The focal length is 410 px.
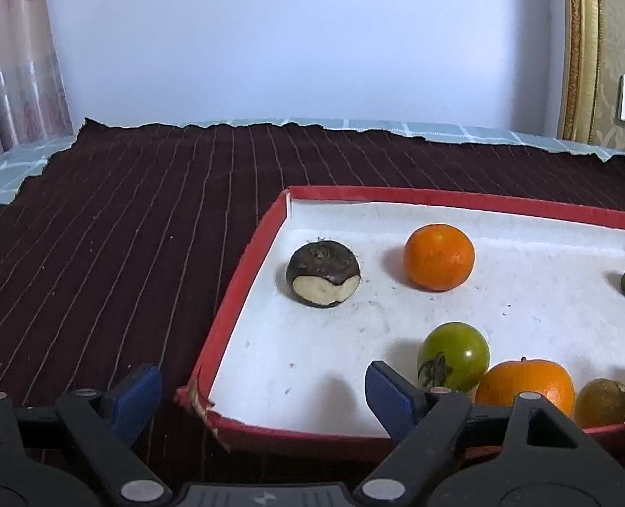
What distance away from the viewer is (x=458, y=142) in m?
0.522

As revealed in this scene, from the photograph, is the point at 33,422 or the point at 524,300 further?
the point at 524,300

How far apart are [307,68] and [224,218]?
618mm

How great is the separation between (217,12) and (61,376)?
2.796ft

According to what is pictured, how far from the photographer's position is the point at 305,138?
51.6 cm

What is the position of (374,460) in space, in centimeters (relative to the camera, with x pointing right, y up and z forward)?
(2.4, -7.5, 13.6)

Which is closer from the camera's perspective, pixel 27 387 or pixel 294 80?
pixel 27 387

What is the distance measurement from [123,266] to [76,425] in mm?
217

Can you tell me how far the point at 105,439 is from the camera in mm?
69

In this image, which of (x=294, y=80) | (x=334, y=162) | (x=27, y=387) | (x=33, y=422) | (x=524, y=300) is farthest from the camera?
(x=294, y=80)

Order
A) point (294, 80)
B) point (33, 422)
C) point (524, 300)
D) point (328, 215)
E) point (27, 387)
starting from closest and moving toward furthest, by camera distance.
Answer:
point (33, 422) < point (27, 387) < point (524, 300) < point (328, 215) < point (294, 80)

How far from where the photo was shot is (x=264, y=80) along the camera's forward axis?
85.0 cm

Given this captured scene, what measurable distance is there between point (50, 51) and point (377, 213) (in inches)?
42.69

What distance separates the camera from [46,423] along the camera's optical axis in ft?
0.242

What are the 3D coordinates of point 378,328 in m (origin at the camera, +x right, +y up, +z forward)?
(0.036, -0.040, 0.218)

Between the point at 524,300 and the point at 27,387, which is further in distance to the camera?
the point at 524,300

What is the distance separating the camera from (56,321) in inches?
8.53

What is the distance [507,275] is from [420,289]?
0.067m

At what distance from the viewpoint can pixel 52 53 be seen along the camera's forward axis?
0.868 meters

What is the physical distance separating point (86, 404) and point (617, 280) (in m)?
0.330

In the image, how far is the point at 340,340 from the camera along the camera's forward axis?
0.688ft

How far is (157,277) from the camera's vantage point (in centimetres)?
25.7

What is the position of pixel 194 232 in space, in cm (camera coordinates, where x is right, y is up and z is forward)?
(-9.0, 1.6, 30.5)
